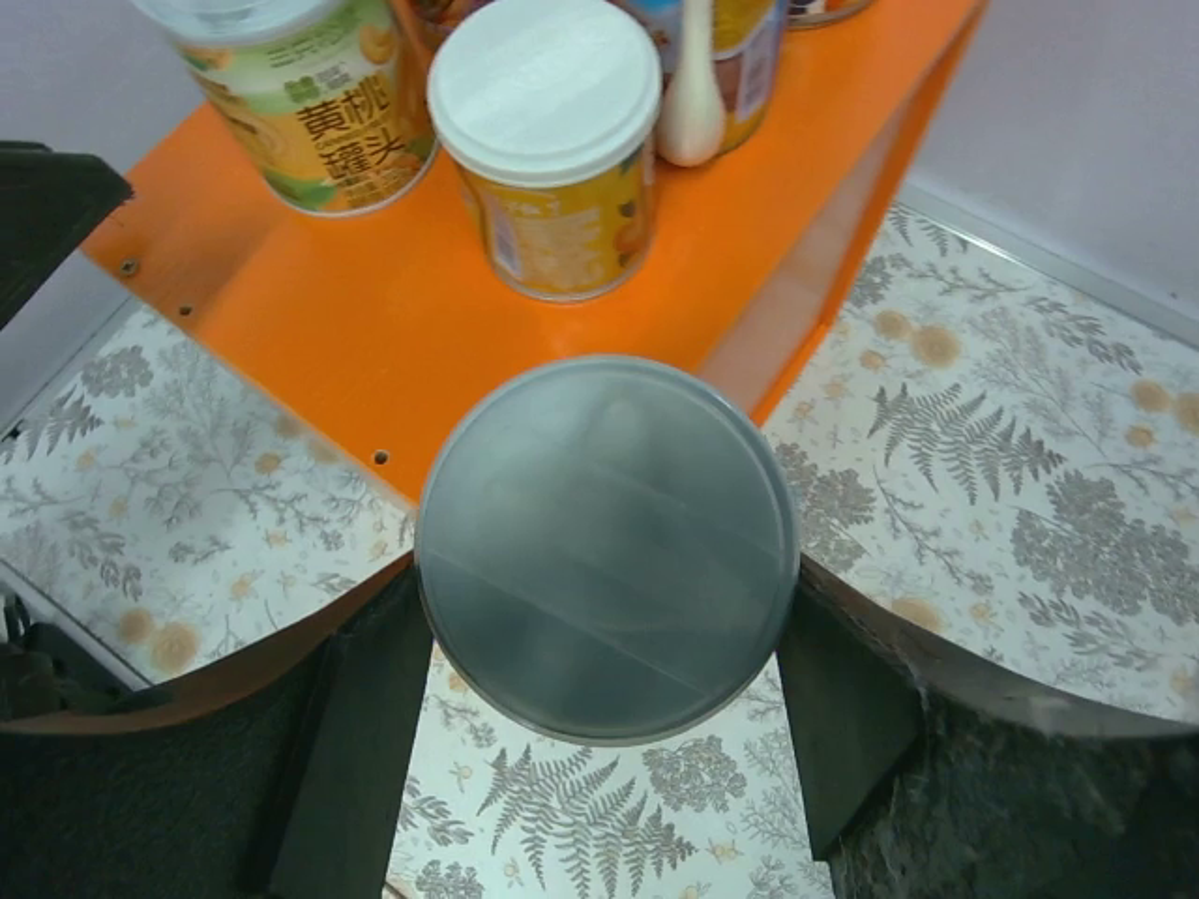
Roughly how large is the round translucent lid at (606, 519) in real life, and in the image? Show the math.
Actual size ≈ 6.7 cm
Opposite edges: (606, 356), (606, 742)
Apparent size = 742 - 356 = 386 px
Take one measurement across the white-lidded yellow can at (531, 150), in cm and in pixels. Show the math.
Actual size ≈ 5.8 cm
Opposite edges: (446, 150), (651, 150)
Apparent size = 651 - 446 = 205 px
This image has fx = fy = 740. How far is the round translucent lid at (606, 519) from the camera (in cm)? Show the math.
Distance = focal length × actual size / apparent size = 740 × 6.7 / 386 = 12.8 cm
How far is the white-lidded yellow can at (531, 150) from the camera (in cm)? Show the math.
Distance = focal length × actual size / apparent size = 740 × 5.8 / 205 = 20.9 cm
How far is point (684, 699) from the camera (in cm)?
11.9
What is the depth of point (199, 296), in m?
0.274
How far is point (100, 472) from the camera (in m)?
0.631
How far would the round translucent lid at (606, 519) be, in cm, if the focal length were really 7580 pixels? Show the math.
Distance = focal length × actual size / apparent size = 7580 × 6.7 / 386 = 131.6 cm
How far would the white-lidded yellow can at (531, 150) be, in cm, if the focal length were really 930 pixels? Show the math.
Distance = focal length × actual size / apparent size = 930 × 5.8 / 205 = 26.3 cm
